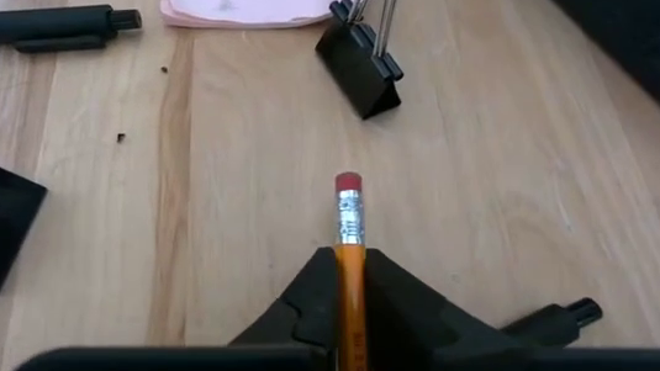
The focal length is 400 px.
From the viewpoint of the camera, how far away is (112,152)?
0.122 m

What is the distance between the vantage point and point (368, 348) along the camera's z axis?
0.088 m

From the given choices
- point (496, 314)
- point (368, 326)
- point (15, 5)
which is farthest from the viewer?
point (15, 5)

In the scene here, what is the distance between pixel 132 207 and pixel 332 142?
6.4 centimetres

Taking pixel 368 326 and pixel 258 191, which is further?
pixel 258 191

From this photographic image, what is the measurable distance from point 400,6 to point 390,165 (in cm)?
6.5

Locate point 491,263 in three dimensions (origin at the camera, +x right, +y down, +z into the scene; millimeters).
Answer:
(46, 22, 116)

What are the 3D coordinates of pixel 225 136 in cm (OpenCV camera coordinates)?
(-3.4, -1.6, 12.6)

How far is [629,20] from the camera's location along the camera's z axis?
0.137m

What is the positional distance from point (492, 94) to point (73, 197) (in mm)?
138

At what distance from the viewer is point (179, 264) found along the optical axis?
0.110 metres

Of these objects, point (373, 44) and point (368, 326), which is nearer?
point (368, 326)

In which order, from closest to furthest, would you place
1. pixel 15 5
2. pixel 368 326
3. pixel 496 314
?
pixel 368 326, pixel 496 314, pixel 15 5

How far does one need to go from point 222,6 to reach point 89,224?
8.8 centimetres

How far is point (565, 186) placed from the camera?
0.126 metres

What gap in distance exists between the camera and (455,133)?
13.1 cm

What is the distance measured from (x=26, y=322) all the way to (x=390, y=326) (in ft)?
0.323

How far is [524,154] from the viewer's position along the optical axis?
0.425 ft

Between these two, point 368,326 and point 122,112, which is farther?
point 122,112

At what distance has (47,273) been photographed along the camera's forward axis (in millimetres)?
107

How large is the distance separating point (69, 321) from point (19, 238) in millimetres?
28

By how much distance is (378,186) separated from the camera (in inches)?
4.83

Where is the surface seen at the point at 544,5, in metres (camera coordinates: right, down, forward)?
(0.079, -0.067, 0.153)
